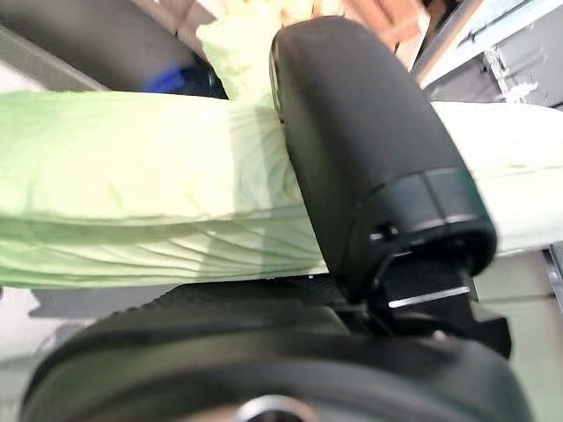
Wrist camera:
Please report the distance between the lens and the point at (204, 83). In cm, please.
49.0 cm.
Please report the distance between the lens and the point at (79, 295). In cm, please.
48.6 cm.
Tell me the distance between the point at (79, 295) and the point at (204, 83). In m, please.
Roughly 0.450 m.
